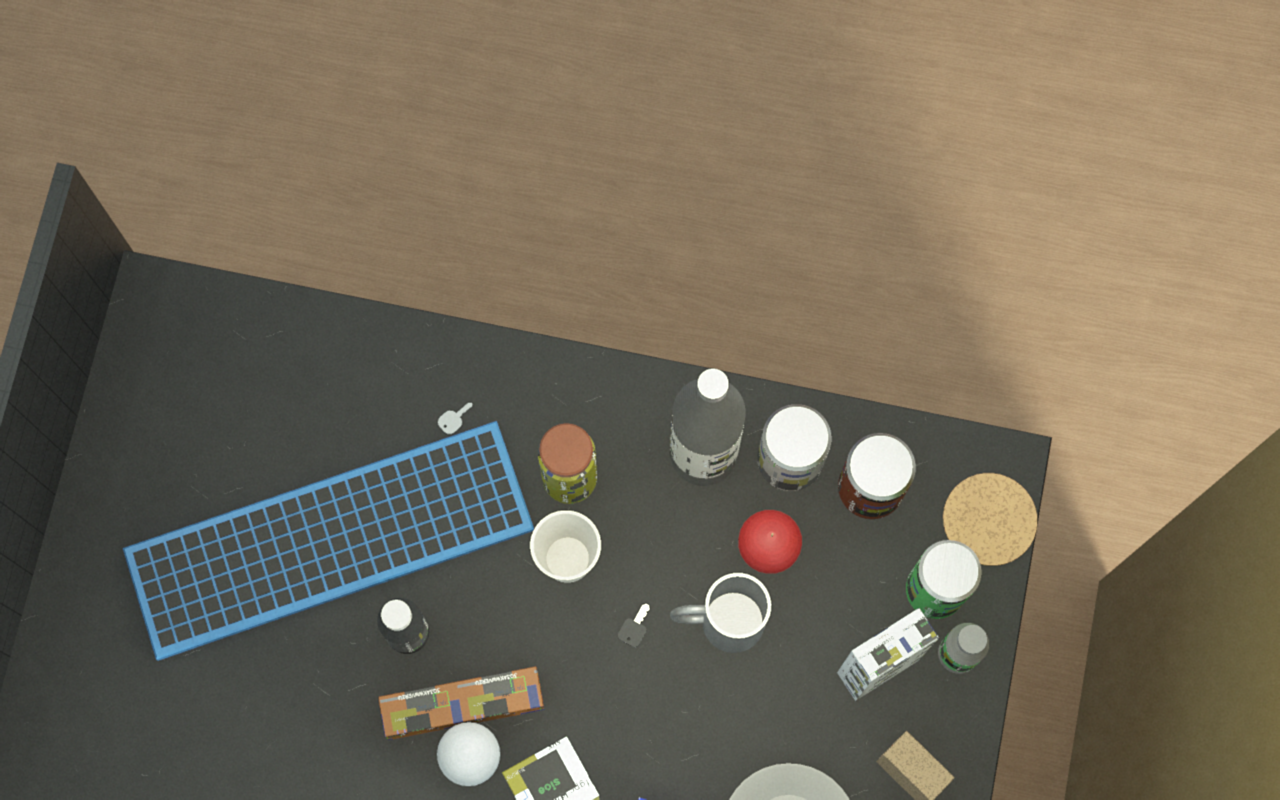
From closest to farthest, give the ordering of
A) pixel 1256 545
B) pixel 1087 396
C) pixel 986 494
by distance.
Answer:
1. pixel 1256 545
2. pixel 986 494
3. pixel 1087 396

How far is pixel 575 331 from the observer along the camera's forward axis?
10.945ft

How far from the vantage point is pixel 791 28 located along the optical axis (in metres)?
3.459

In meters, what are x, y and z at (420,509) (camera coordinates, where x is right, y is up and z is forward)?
(-0.242, -0.121, 2.477)

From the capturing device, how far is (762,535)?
2424 mm

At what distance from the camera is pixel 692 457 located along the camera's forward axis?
238.1cm

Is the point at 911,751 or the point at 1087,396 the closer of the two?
the point at 911,751

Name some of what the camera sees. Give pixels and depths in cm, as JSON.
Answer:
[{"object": "can", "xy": [793, 447], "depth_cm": 240.0}, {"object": "box", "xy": [887, 654], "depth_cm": 228.6}]

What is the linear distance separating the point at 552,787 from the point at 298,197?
1.415 m

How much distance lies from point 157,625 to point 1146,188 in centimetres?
170.3

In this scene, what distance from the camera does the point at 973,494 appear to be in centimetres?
249.7

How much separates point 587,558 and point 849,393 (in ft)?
3.060

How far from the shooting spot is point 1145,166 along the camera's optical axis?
11.171ft

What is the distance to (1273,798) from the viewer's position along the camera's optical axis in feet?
6.808

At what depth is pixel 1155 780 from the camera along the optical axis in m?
2.596

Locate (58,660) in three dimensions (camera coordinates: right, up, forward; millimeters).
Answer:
(-635, -285, 2450)

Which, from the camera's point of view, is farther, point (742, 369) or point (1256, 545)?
point (742, 369)

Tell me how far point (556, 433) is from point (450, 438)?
179 millimetres
